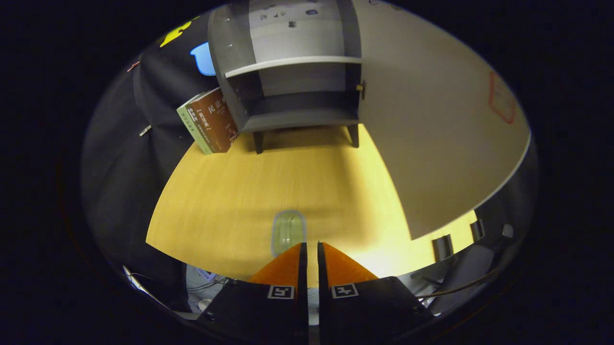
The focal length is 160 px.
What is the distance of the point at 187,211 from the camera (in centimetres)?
38.0

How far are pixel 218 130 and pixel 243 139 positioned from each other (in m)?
0.120

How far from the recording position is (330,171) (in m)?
0.426

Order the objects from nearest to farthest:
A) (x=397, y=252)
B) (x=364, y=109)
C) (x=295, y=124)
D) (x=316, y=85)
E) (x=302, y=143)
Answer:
1. (x=397, y=252)
2. (x=364, y=109)
3. (x=295, y=124)
4. (x=302, y=143)
5. (x=316, y=85)

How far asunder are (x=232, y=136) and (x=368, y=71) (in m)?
0.565

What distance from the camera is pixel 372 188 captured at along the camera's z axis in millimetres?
380

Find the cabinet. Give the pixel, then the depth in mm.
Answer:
(292,96), 580 mm

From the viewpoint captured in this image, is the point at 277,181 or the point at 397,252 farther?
the point at 277,181

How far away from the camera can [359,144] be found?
473 millimetres

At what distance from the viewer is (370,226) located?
318 mm

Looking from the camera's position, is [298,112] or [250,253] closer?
[250,253]

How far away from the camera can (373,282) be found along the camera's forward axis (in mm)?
64

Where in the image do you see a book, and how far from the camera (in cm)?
[208,121], 42.6 cm

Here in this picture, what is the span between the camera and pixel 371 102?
0.291 meters

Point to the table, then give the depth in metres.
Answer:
[230,201], 0.394 metres

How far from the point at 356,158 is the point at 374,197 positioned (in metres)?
0.152

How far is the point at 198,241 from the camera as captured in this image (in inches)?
12.51

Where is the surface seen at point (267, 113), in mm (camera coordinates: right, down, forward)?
(-147, -253, 473)

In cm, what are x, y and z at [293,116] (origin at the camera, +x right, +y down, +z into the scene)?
(-5.4, -21.9, 44.3)

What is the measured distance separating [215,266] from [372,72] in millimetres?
626
